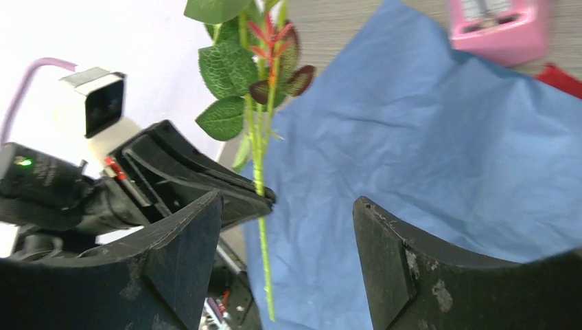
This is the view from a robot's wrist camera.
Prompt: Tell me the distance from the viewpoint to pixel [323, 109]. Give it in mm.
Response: 566 mm.

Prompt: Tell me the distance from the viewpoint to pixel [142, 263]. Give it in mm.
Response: 71 mm.

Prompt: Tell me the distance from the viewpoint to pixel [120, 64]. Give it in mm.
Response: 657 mm.

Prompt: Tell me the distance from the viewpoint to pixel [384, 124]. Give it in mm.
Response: 464 mm.

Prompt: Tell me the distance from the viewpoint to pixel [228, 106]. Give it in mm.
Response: 195 mm.

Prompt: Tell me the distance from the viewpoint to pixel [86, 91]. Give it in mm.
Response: 205 mm.

